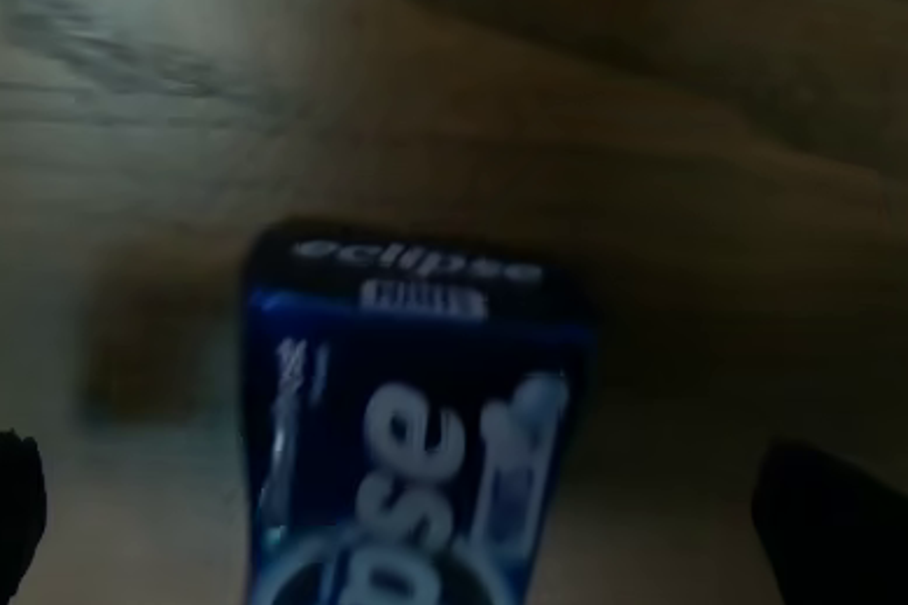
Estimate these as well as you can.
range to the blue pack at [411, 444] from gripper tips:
0.017 m
